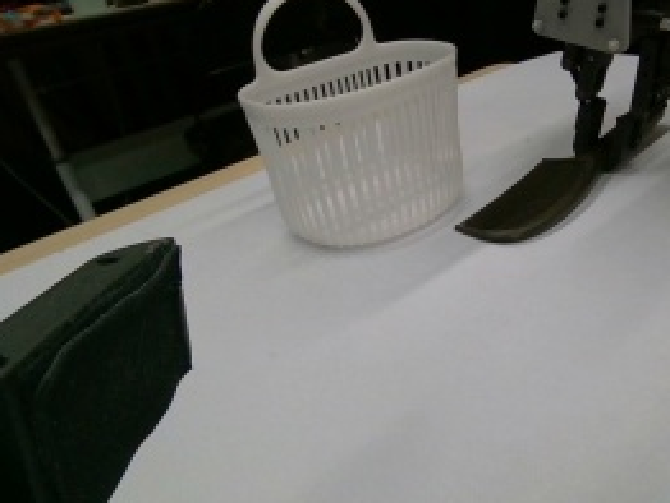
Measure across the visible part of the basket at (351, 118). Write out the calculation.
True span ≈ 12.2 cm
Edges: (250, 119), (457, 107)
Apparent span = √((457 − 250)² + (119 − 107)²) = 207 px
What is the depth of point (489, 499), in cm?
18.6
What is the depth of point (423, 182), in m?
0.334
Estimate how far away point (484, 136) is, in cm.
48.5
